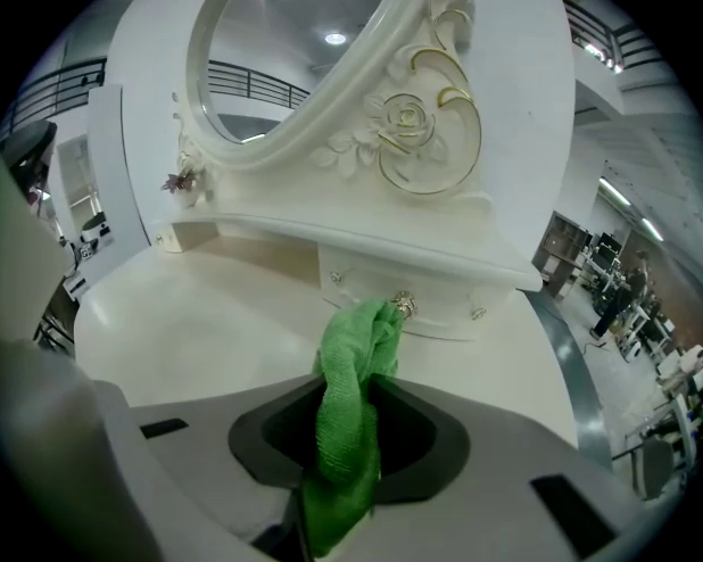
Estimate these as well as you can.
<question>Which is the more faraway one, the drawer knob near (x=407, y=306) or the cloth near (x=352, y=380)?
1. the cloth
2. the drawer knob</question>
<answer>2. the drawer knob</answer>
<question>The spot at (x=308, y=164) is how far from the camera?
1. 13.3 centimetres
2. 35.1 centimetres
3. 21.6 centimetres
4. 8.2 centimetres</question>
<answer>3. 21.6 centimetres</answer>
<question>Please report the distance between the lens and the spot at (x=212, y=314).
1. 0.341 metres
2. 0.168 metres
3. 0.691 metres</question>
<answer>2. 0.168 metres</answer>
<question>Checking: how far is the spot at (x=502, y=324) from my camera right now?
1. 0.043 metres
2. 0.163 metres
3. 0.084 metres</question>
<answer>2. 0.163 metres</answer>
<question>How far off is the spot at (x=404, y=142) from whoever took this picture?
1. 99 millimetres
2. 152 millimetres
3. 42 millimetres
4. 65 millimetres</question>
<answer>2. 152 millimetres</answer>
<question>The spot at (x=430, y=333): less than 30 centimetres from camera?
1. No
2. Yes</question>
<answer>2. Yes</answer>
